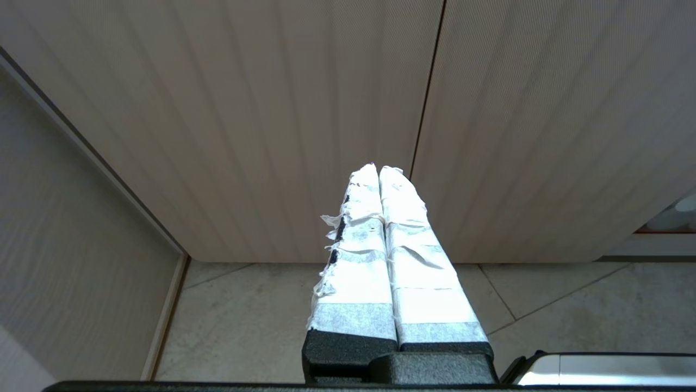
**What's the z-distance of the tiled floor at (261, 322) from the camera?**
About 72.5 centimetres

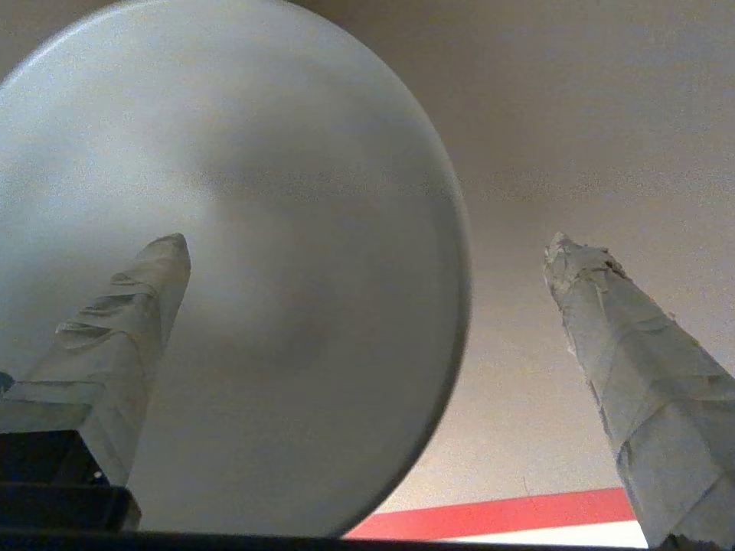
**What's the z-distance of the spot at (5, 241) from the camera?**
About 11.0 centimetres

